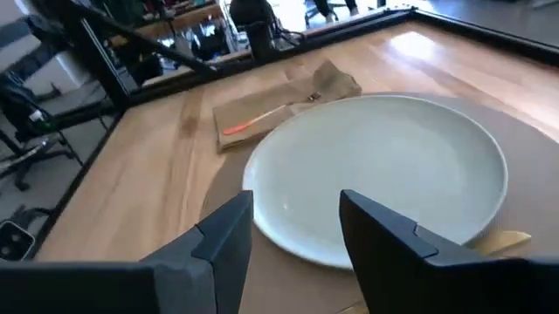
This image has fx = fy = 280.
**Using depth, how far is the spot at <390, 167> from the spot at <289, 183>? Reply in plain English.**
Around 11 cm, point to point.

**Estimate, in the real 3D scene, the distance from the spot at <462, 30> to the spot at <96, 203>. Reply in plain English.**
It comes to 69 cm.

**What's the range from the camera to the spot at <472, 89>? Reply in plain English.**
39 cm.

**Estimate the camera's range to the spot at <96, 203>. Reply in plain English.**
I'd say 40 cm.

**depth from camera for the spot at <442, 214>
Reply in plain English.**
Its depth is about 24 cm.

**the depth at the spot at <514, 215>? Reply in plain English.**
23 cm or so.

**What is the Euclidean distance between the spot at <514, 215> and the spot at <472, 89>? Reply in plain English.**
Best guess: 22 cm.

